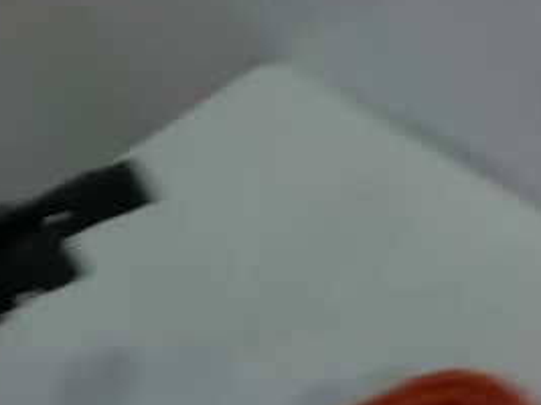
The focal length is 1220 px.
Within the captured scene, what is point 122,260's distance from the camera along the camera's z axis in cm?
74.5

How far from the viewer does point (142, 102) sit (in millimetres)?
1122

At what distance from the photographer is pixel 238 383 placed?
62.4 centimetres

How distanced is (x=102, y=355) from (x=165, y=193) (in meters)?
0.139

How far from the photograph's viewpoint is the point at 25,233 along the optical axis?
38.7 centimetres

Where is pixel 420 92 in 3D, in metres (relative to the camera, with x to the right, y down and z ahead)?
(0.081, -0.060, 0.666)

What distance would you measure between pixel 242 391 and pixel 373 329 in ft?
0.242

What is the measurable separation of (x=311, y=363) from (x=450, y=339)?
0.238 feet

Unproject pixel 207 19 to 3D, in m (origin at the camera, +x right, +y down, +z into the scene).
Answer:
(-0.044, -0.128, 0.859)

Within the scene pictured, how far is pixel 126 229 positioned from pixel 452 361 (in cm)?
26.5

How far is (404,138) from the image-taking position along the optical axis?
28.64 inches

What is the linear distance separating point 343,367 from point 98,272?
0.204 m

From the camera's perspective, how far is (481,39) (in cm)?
57.5

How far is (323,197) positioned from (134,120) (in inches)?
18.65

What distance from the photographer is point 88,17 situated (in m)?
1.080

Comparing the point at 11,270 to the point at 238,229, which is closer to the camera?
the point at 11,270

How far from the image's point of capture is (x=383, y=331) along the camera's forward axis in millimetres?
613

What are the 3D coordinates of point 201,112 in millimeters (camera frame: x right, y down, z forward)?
(-47, -62, 842)

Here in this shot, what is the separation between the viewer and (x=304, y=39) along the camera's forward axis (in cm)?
75.0

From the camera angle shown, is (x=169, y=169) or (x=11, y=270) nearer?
(x=11, y=270)
